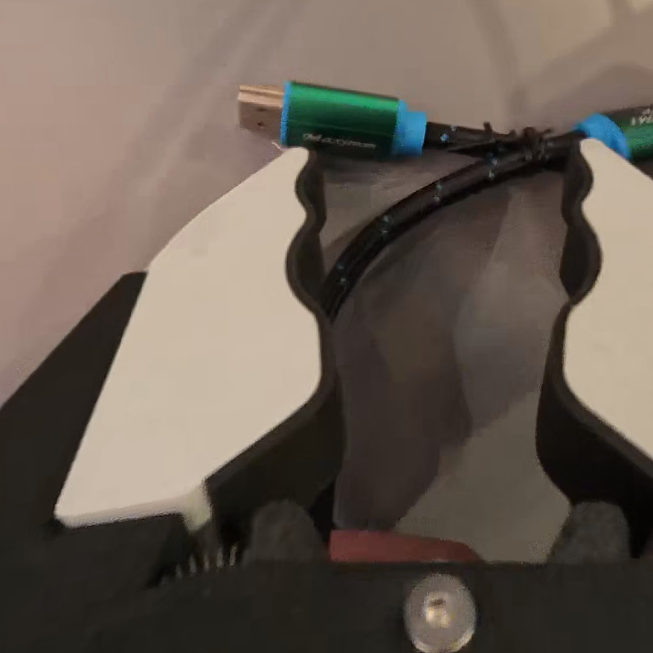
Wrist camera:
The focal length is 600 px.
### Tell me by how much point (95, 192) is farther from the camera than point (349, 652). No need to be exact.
9cm

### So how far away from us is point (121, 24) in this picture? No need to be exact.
14cm

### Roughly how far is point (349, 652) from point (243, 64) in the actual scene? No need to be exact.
13cm

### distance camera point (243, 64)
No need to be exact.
14cm

